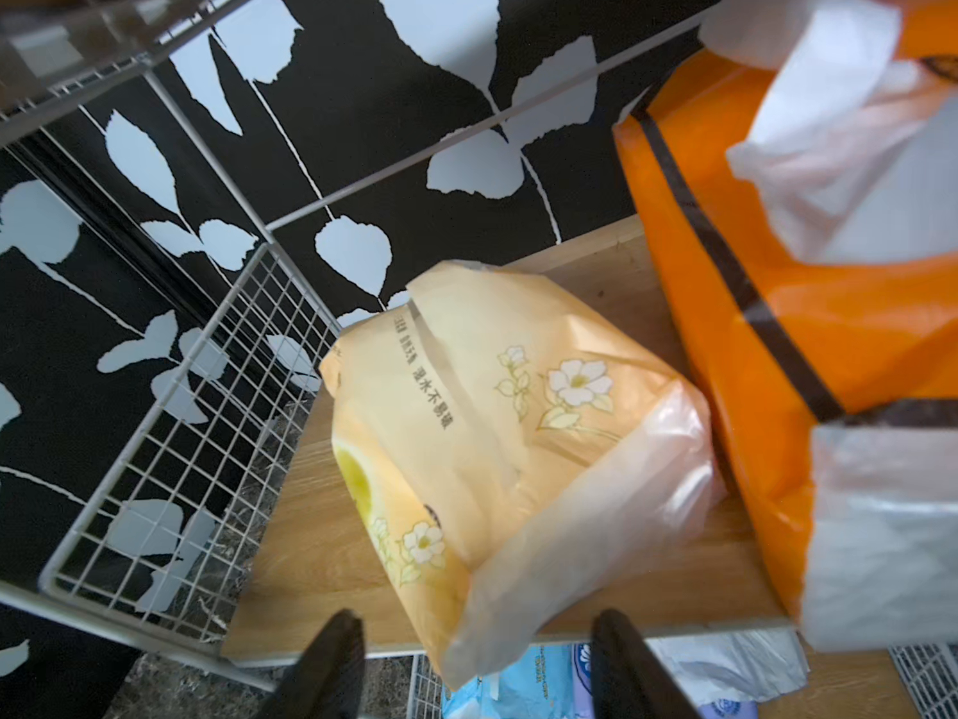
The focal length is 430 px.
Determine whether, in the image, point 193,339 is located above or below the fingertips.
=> above
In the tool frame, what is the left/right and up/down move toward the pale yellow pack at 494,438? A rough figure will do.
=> right 1 cm and up 2 cm
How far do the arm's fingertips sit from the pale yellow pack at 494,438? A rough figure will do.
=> ~4 cm
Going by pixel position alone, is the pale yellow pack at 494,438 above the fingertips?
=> yes
